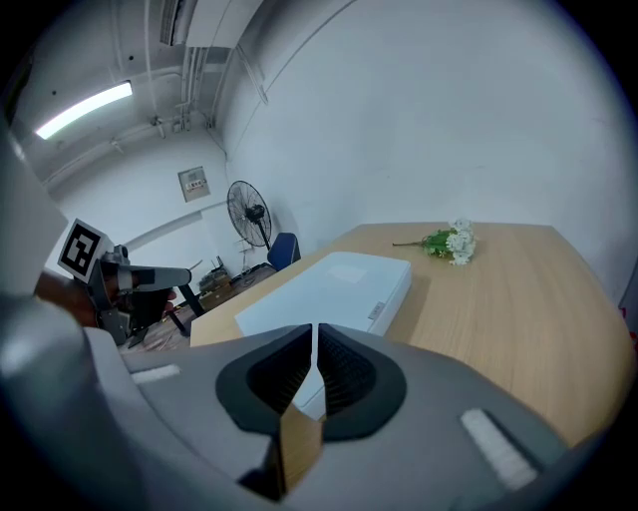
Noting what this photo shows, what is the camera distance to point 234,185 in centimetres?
144.9

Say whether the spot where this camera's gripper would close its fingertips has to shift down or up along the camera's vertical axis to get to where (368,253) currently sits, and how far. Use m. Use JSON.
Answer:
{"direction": "up", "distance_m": 0.051}

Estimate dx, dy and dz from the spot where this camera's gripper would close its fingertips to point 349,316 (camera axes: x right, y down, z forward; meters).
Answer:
(0.058, 0.045, 0.109)

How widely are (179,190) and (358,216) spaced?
2.919 meters

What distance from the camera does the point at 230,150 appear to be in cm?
206.6

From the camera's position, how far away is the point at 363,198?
837 millimetres

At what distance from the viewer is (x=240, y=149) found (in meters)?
1.770

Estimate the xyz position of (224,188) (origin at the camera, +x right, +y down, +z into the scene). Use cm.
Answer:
(-169.0, -119.3, 243.9)

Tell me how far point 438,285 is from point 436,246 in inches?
5.83

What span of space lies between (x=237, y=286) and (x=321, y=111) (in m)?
2.622

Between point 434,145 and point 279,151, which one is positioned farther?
point 279,151

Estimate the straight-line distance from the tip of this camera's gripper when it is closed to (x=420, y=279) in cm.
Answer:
33.5

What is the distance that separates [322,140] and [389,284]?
39.05 inches

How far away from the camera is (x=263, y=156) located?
1422 mm

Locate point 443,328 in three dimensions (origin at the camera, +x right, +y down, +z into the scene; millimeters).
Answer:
(214, 129, 193)

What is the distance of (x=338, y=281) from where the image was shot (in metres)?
0.309

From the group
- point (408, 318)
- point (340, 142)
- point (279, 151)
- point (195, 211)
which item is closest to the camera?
point (408, 318)

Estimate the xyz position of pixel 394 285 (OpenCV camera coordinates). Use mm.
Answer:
(139, 60, 248)

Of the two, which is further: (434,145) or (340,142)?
(340,142)

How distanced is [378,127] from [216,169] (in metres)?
2.874

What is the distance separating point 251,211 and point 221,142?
2044 mm

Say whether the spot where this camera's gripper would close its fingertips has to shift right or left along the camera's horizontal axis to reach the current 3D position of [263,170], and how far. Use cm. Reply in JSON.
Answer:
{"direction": "left", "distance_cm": 58.5}

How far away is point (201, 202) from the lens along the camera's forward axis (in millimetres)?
2231

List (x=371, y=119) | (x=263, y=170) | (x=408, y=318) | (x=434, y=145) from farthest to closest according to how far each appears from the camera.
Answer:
(x=263, y=170), (x=371, y=119), (x=434, y=145), (x=408, y=318)

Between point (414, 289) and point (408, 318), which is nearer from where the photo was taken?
point (408, 318)

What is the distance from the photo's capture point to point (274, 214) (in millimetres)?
1757

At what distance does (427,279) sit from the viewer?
311 mm
